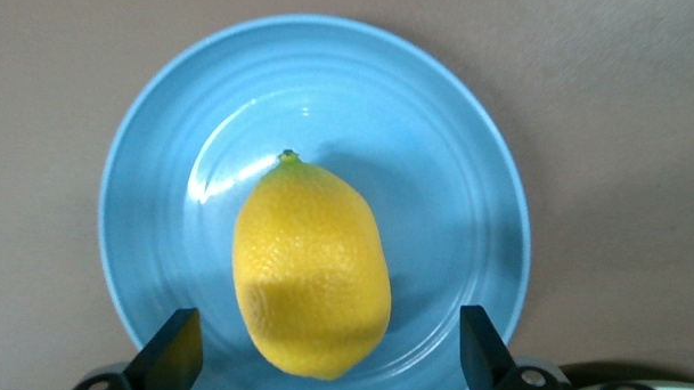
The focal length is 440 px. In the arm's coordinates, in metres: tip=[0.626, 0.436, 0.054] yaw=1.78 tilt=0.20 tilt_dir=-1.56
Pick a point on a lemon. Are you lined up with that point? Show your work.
Lemon: at (312, 269)
Where the gripper would land: (331, 312)
Gap right in the image ≈ -0.003 m
Gap up in the image ≈ 0.021 m
Image right, in the arm's axes = (cos(yaw), sin(yaw)) = (cos(1.78), sin(1.78)) = (-0.208, 0.978)
Image up, in the arm's axes = (-sin(yaw), cos(yaw)) = (-0.978, -0.208)
Move = gap right × image right + gap up × image up = -0.003 × (-0.208, 0.978) + 0.021 × (-0.978, -0.208) = (-0.020, -0.007) m
Goal = tip + move = (0.626, 0.436) + (-0.020, -0.007) = (0.606, 0.429) m
Distance to move = √((-0.020)² + (-0.007)²) = 0.021 m
Lined up (within 0.02 m)? 0.021 ≥ 0.02, so no
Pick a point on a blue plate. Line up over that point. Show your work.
Blue plate: at (449, 162)
Where the gripper would land: (331, 312)
Gap right in the image ≈ 0.044 m
Gap up in the image ≈ 0.052 m
Image right, in the arm's axes = (cos(yaw), sin(yaw)) = (cos(1.78), sin(1.78)) = (-0.208, 0.978)
Image up, in the arm's axes = (-sin(yaw), cos(yaw)) = (-0.978, -0.208)
Move = gap right × image right + gap up × image up = 0.044 × (-0.208, 0.978) + 0.052 × (-0.978, -0.208) = (-0.060, 0.032) m
Goal = tip + move = (0.626, 0.436) + (-0.060, 0.032) = (0.566, 0.468) m
Distance to move = √((-0.060)² + 0.032²) = 0.068 m
Lined up already (within 0.02 m)? 0.068 ≥ 0.02, so no
